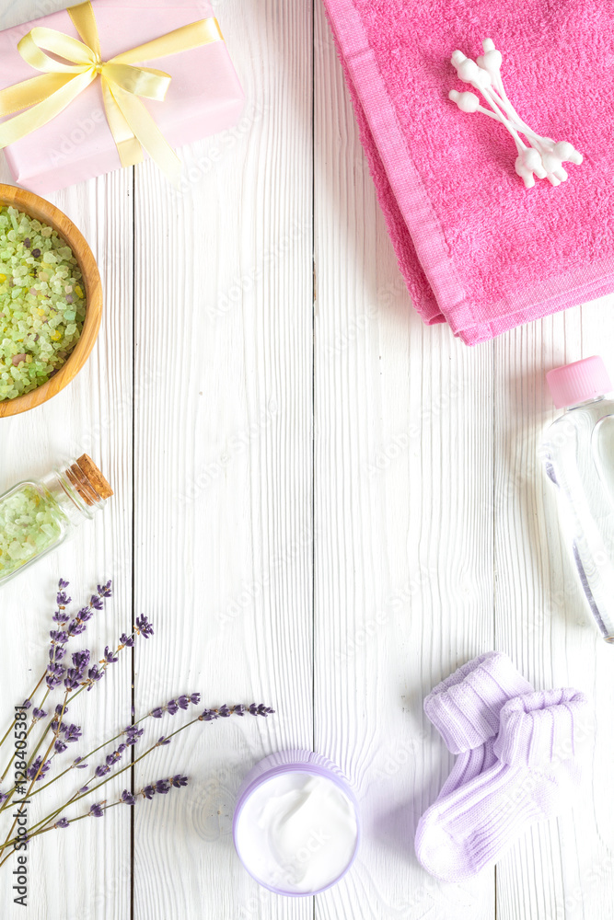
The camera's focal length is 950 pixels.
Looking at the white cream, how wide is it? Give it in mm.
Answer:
approximately 57 millimeters
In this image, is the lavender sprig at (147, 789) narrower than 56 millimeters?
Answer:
yes
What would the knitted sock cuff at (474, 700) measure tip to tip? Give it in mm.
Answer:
approximately 50 millimeters
